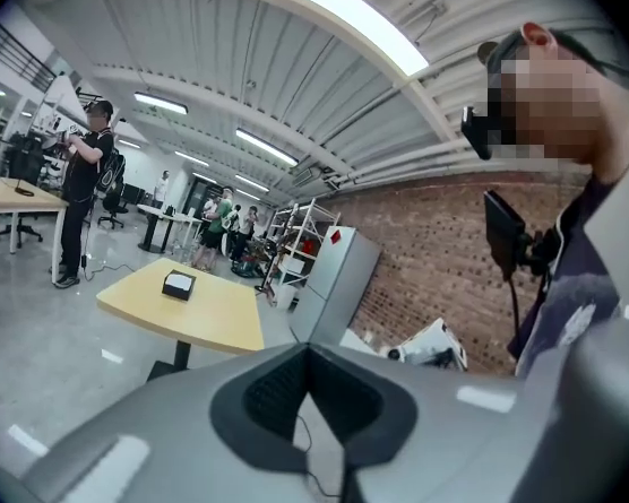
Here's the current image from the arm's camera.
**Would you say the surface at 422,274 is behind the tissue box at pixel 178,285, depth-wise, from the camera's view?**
Yep.

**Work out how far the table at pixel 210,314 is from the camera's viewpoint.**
Roughly 1.9 feet from the viewpoint.

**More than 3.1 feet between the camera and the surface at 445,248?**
Yep.

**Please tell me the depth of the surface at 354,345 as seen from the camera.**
Roughly 6.1 feet.

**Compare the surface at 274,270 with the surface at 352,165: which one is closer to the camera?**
Pretty sure it's the surface at 352,165.

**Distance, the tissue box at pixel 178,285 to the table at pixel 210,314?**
Looks like 0.6 feet.

